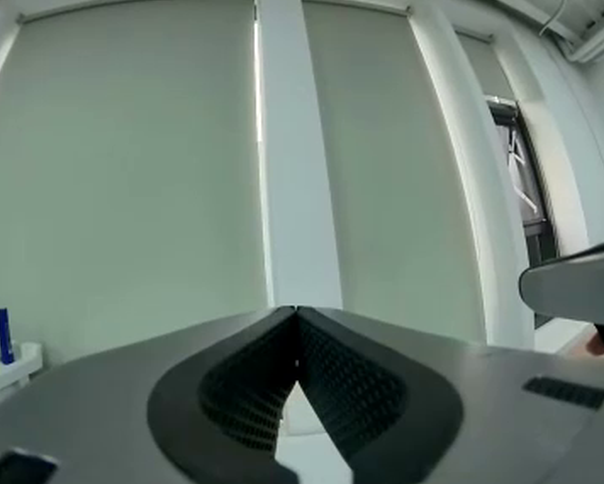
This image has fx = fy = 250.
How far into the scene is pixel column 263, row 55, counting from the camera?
0.874 m.
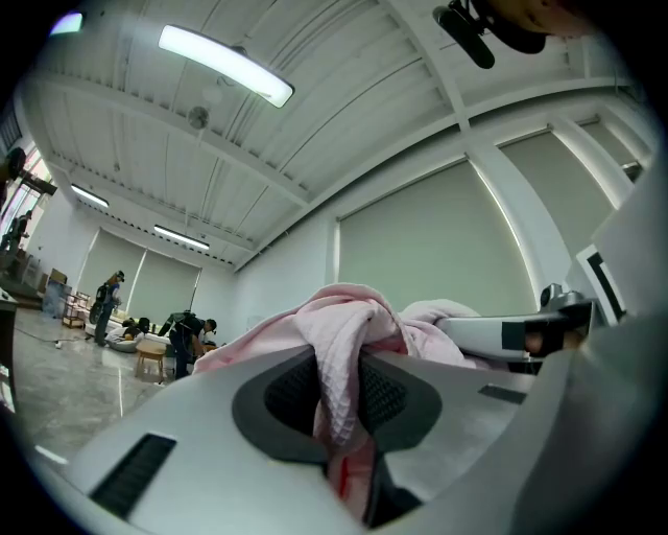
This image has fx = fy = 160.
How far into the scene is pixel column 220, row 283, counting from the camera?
4.166 m.
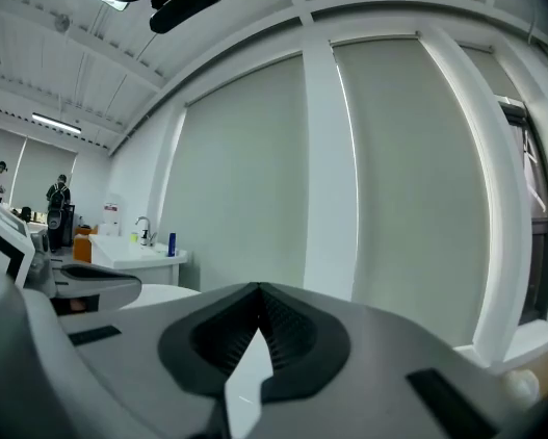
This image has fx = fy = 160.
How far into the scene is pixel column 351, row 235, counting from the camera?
0.627 m.
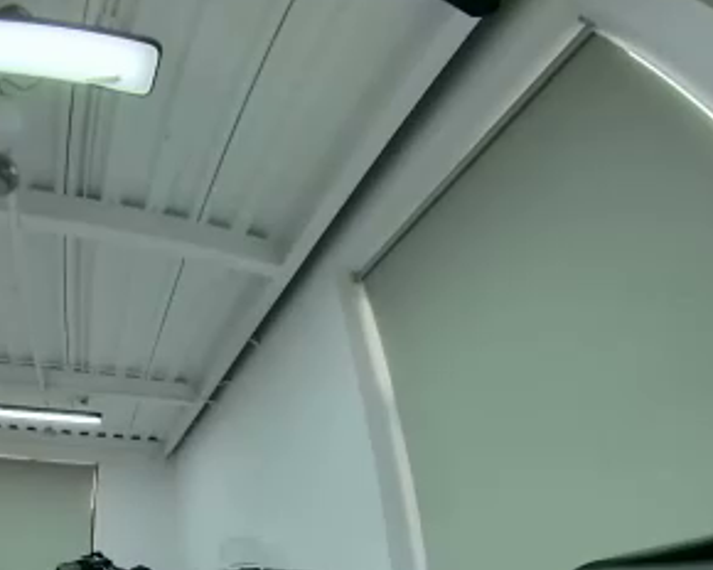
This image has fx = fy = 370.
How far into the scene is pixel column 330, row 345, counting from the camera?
1.946 m.
